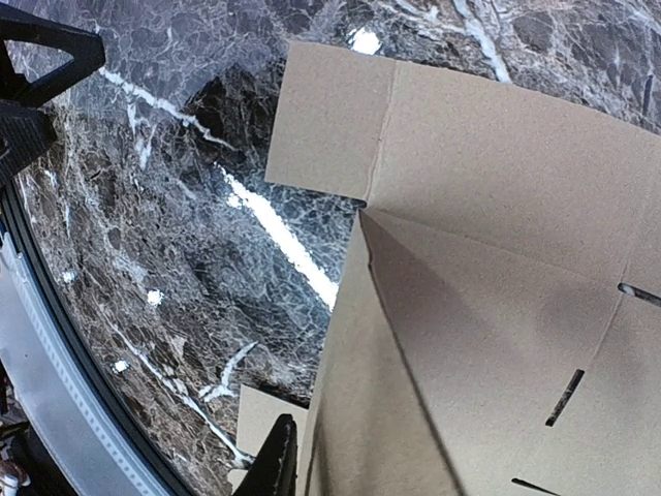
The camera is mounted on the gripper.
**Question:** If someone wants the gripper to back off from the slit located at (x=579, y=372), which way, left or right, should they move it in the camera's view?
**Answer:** left

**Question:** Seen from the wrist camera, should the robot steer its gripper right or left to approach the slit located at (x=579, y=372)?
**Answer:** right

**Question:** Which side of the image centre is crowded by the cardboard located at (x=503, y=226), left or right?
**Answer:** right

